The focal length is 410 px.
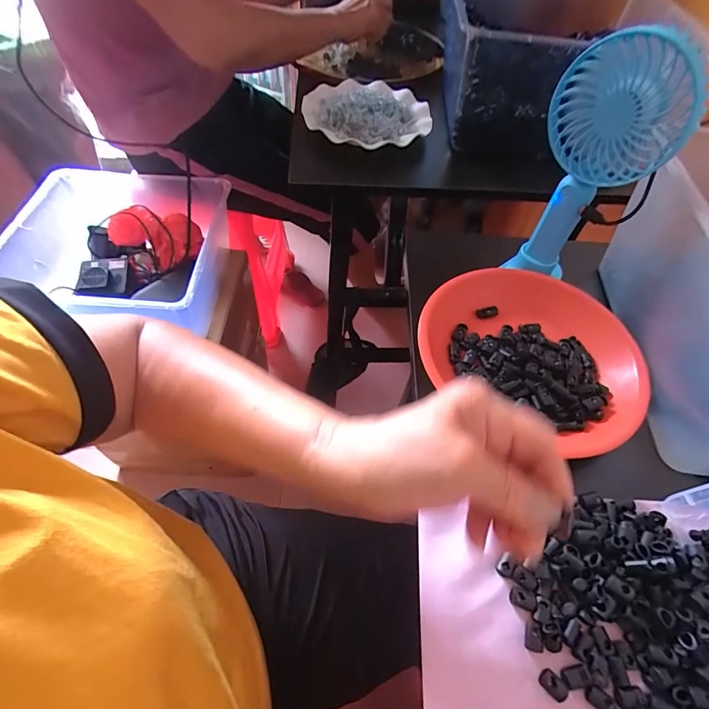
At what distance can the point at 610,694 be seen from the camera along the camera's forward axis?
239mm

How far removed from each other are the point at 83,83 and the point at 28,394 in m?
0.746

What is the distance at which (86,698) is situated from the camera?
0.528 feet

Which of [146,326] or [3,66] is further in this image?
[3,66]

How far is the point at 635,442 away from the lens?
0.349 meters

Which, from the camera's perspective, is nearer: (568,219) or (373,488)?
(373,488)

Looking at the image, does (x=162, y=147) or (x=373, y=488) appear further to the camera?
(x=162, y=147)

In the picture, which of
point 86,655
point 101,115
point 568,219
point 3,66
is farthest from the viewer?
point 3,66

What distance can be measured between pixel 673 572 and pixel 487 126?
1.788 ft

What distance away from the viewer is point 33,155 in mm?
1109

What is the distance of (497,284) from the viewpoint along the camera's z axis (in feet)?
1.342

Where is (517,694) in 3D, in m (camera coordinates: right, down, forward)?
(0.096, 0.201, 0.240)

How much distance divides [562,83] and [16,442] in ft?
1.422

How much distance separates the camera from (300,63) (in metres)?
0.711

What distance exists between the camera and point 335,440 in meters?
0.221

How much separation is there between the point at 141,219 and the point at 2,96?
63.6 cm

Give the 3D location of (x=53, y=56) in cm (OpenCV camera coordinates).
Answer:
(-71.7, -70.9, 96.7)

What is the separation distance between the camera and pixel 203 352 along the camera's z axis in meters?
0.313

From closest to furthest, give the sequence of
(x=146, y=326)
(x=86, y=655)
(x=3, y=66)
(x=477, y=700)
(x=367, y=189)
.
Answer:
(x=86, y=655)
(x=477, y=700)
(x=146, y=326)
(x=367, y=189)
(x=3, y=66)

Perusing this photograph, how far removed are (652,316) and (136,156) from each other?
902 millimetres

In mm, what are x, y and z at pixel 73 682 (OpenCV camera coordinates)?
(-110, 128, 159)

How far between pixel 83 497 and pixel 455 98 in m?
0.621

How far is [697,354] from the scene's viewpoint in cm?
29.9
